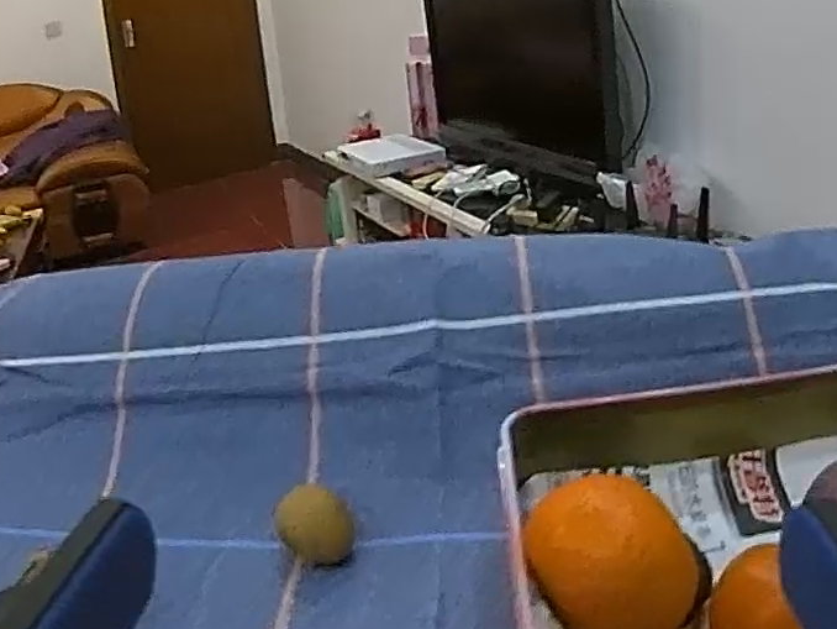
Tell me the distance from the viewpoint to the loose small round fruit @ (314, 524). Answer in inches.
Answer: 9.5 in
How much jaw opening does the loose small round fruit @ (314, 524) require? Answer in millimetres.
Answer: 28 mm
